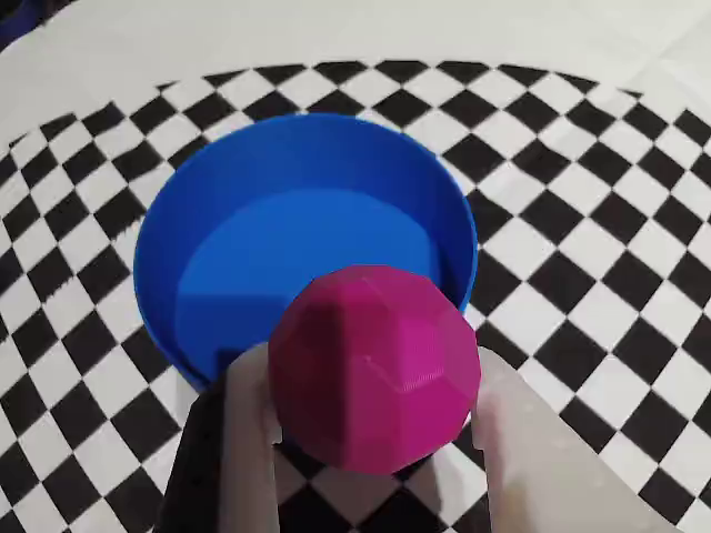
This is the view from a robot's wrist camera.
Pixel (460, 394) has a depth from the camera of 9.6 cm.
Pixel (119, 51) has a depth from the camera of 27.7 cm.
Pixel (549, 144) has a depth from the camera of 24.3 cm.
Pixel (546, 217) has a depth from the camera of 22.4 cm.
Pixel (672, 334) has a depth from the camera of 19.8 cm.
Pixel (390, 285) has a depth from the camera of 10.1 cm.
